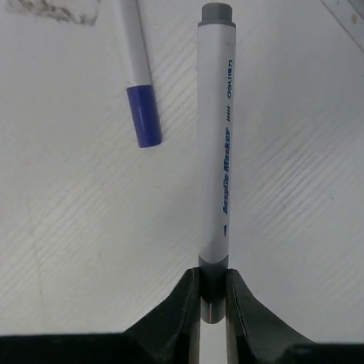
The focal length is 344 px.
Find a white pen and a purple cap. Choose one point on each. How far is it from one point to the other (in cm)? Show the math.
White pen: pixel (217, 148), depth: about 12.1 cm
Purple cap: pixel (143, 115), depth: about 18.2 cm
Difference in the image plane: about 4.9 cm
Depth difference = 18.2 - 12.1 = 6.1 cm
Total distance = sqrt(difference in the image plane^2 + depth difference^2) = sqrt(4.9^2 + 6.1^2) = 7.8 cm
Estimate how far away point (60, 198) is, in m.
0.205
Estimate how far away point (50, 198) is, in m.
0.205
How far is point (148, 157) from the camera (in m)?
0.197
